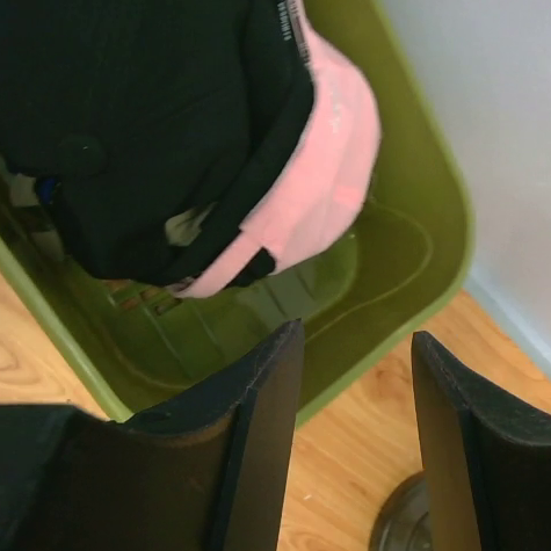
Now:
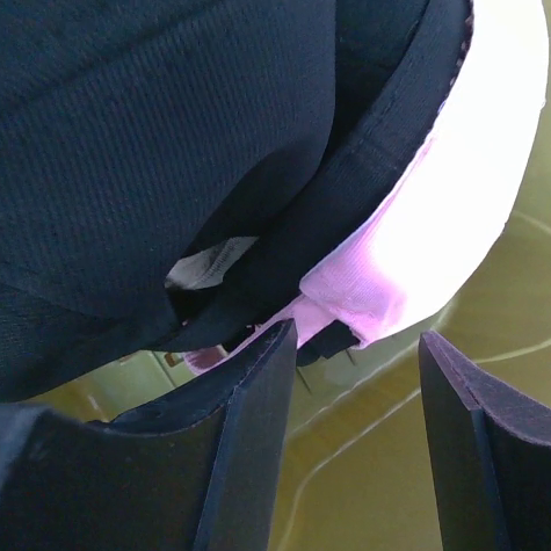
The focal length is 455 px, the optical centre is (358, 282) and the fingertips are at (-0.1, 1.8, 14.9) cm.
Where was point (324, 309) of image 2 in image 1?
[254, 239]
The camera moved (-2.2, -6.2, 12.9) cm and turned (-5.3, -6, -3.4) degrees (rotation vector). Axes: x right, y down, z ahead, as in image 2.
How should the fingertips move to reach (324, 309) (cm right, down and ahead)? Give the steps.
Match in image 1: (254, 239)
Lens distortion: small
Corrected for the turn = (254, 239) rotated by (5.3, 6, 3.4) degrees = (306, 192)
Shift in y = 192 - 309 = -117 px
Pixels from centre = 192 - 282 = -90 px
Depth = (focal length * move down - pixels from centre * move ahead) / shift = (455 * (-6.2) - (-90) * 12.9) / (-117) = (-2821 - (-1161)) / (-117) = -1660 / (-117) = 14.2 cm
Right of the camera = (x - centre x) * depth / focal length = (324 - 358) * 14.2 / 455 = -1.1 cm
Down from the camera = (y - centre y) * depth / focal length = (309 - 282) * 14.2 / 455 = 0.8 cm
Offset = (right, down, depth) - fingertips = (-1.1, 0.8, 14.2) - (-0.1, 1.8, 14.9) = (-1.0, -1.0, -0.7) cm
If I closed now, would that point be between the fingertips? maybe
